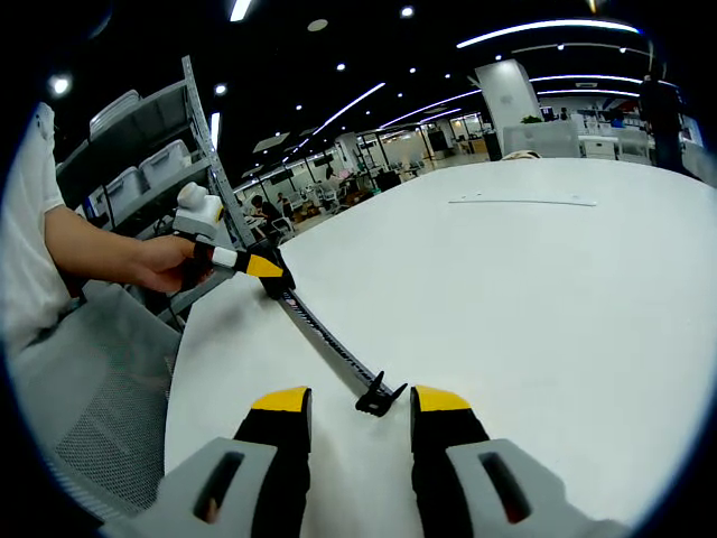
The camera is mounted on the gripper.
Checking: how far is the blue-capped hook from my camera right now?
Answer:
No blue-capped hook visible
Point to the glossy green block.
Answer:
No glossy green block in this image
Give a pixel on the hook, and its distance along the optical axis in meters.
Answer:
(380, 397), 0.1 metres
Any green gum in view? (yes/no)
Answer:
No
